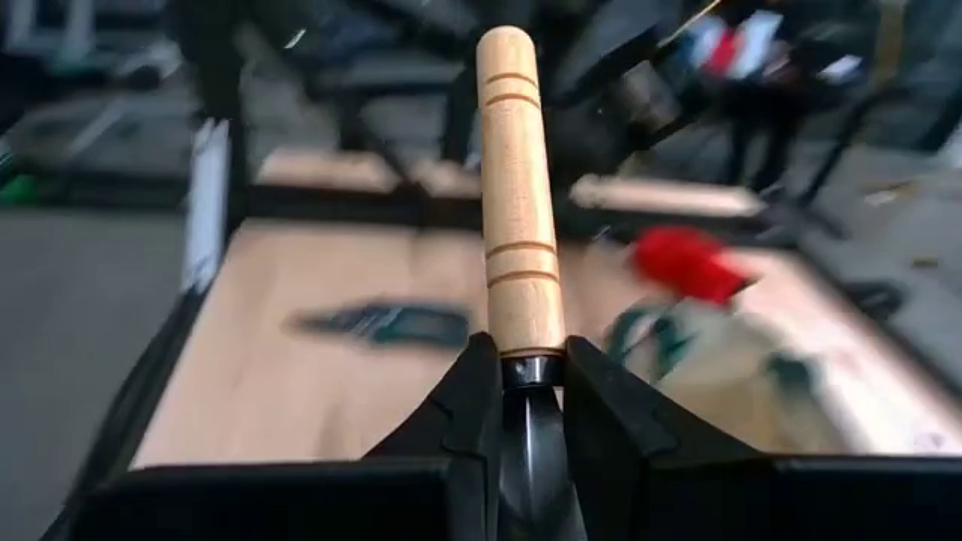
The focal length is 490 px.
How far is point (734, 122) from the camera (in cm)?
277.5
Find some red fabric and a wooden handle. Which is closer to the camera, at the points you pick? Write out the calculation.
Red fabric: pixel (677, 253), depth ≈ 54.7 cm
Wooden handle: pixel (526, 314), depth ≈ 10.0 cm
Depths: 10.0 < 54.7
Closer to the camera: wooden handle
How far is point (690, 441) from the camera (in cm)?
6.2
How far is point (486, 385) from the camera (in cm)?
7.9
